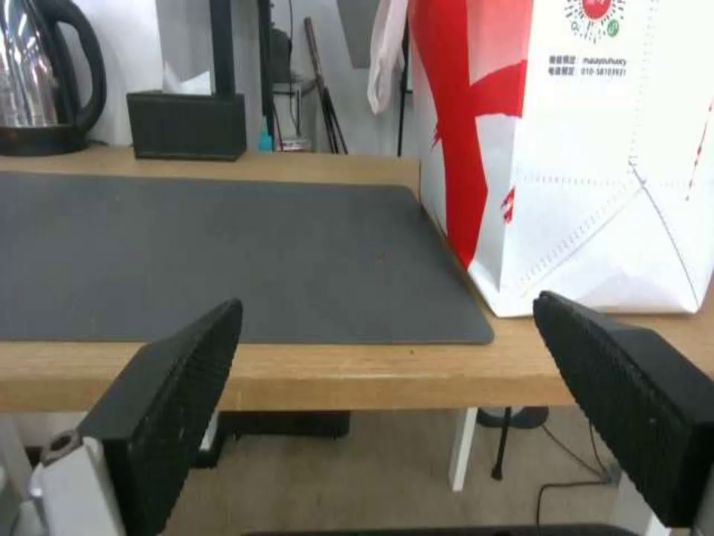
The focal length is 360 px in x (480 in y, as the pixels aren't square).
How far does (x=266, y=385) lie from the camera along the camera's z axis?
244mm

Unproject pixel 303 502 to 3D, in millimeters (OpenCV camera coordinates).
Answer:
(-170, 529, 1109)

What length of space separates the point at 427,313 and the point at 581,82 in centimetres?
17.7

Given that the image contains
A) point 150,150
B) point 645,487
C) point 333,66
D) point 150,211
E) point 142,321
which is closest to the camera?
point 645,487

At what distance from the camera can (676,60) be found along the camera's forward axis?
0.853 feet

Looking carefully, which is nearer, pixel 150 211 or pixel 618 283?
pixel 618 283

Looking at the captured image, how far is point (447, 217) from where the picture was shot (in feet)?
1.197

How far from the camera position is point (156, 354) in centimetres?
8.6

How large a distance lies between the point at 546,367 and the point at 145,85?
889 mm

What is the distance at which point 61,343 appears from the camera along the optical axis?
258mm

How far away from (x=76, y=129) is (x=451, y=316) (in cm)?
82.2

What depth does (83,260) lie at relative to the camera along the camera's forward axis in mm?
362

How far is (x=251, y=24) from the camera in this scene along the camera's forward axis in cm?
117.7

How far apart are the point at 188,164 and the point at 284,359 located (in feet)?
1.842

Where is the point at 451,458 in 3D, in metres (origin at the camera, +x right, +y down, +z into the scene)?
(0.326, 0.491, 1.270)

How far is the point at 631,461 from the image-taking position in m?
0.083

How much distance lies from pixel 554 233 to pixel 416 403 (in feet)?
0.510

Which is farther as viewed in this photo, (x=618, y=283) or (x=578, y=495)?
(x=578, y=495)

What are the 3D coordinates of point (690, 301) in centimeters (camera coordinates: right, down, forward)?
(29.2, 1.8, 31.4)

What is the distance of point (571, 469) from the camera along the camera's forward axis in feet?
4.232

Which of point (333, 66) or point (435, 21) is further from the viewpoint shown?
point (333, 66)

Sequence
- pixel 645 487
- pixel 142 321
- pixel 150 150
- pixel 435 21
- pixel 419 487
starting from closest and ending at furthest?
pixel 645 487 < pixel 142 321 < pixel 435 21 < pixel 150 150 < pixel 419 487

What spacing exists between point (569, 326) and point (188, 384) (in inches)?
4.05
